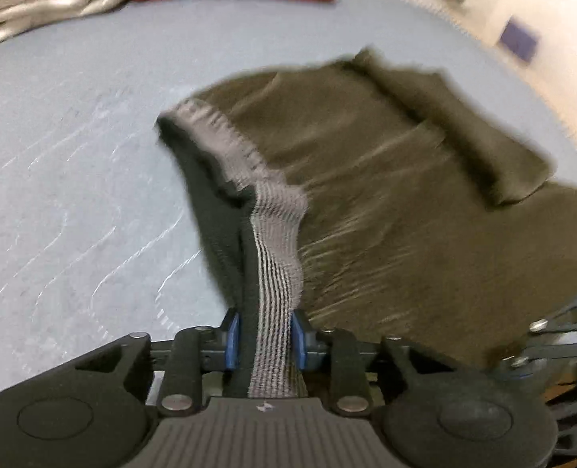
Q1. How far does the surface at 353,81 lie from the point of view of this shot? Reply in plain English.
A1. From the viewpoint of this photo, the surface at 353,81 is 40.9 centimeters away.

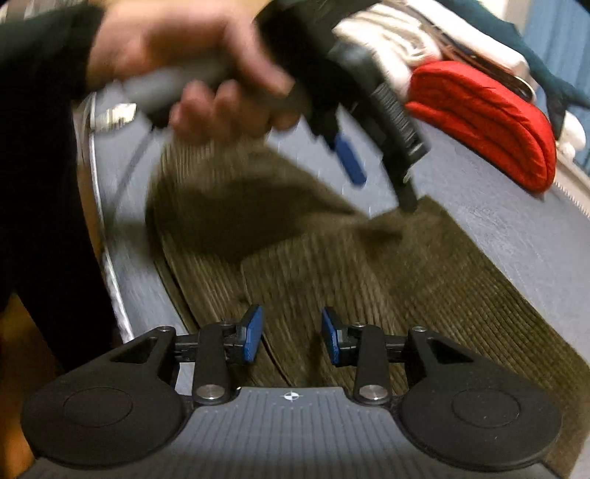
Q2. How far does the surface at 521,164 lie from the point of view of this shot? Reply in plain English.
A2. From the viewpoint of this photo, the surface at 521,164 is 64.4 centimeters away.

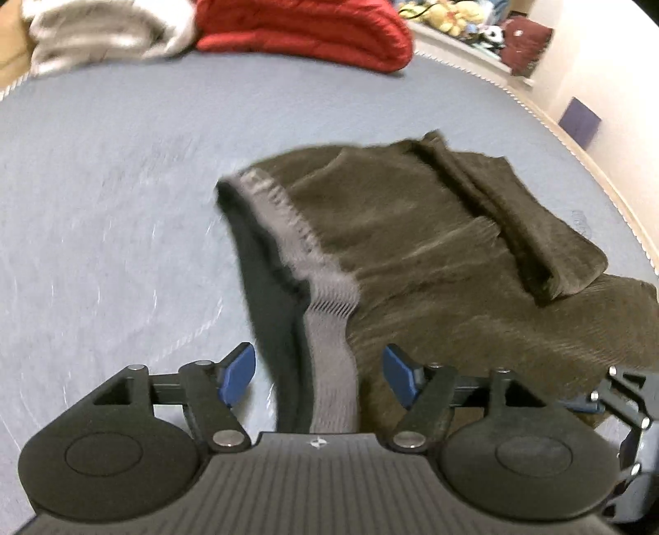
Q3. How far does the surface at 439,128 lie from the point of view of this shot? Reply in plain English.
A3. From the viewpoint of this photo, the surface at 439,128 is 59.6 centimeters away.

